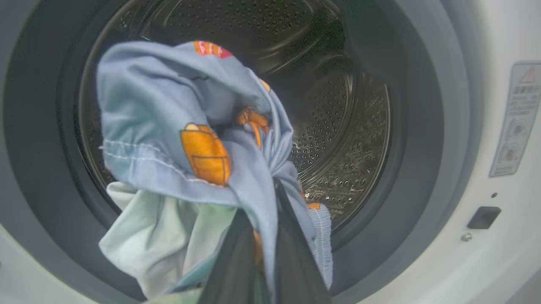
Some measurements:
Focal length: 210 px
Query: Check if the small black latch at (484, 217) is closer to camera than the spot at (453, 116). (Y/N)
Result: N
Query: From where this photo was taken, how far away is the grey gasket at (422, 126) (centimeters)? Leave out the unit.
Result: 13.5
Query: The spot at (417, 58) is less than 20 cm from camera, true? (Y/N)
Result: Y
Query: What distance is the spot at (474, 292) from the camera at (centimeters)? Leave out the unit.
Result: 17.6
